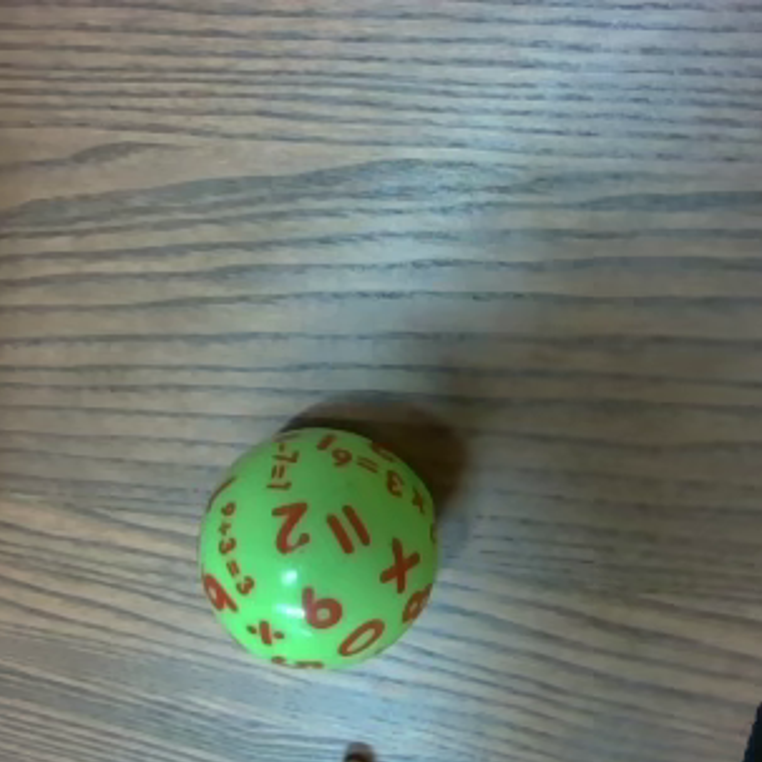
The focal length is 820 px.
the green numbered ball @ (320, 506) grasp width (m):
0.06
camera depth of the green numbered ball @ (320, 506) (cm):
20
